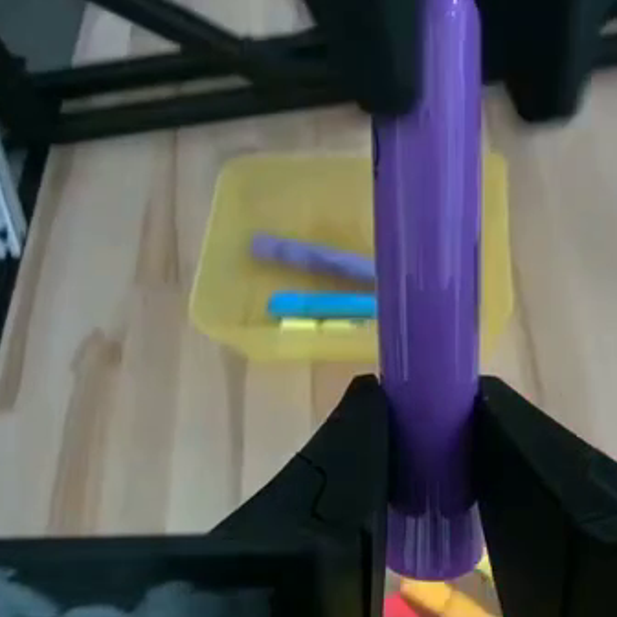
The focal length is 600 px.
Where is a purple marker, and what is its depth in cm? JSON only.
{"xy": [428, 175], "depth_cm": 8.8}
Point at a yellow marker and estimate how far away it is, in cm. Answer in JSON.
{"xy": [465, 616], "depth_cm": 30.4}
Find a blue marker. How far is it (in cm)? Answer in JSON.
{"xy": [289, 303], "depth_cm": 39.4}
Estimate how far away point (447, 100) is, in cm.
8.6
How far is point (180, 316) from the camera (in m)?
0.42
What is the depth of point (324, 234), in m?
0.44
